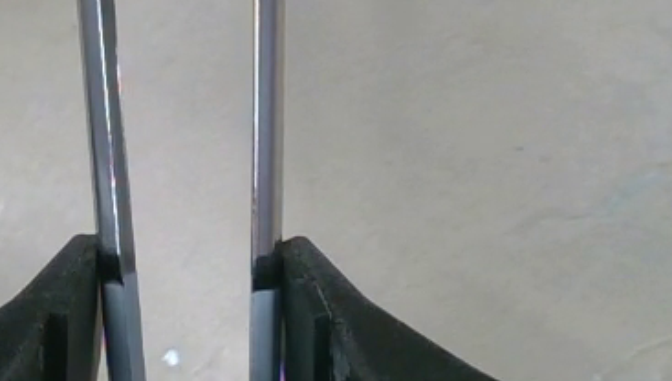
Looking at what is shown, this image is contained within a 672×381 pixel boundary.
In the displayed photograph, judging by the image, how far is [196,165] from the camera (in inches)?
10.65

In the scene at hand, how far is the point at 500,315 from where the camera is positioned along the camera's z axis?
0.279 metres

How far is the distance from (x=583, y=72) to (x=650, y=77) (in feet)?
0.069

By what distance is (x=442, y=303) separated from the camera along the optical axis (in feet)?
0.913

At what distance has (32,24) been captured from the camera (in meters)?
0.263

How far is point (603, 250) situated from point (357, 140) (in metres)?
0.088

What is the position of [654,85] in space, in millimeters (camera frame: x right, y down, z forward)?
(100, -34, 271)

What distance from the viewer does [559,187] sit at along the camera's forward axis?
27.5 centimetres

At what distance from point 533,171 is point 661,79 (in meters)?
0.049

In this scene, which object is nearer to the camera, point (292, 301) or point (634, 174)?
point (292, 301)

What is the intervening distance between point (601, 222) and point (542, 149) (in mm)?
31

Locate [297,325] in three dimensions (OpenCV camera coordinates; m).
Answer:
(-0.006, 0.020, 0.118)

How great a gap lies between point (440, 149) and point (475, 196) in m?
0.020

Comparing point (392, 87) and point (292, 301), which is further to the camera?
point (392, 87)

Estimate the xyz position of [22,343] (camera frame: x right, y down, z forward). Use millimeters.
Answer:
(-36, 18, 87)

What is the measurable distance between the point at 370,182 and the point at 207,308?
0.235 ft

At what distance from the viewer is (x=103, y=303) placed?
0.425ft

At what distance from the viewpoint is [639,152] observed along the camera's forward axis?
0.274 metres

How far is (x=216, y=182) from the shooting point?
0.891 feet

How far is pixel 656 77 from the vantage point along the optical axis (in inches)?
10.67
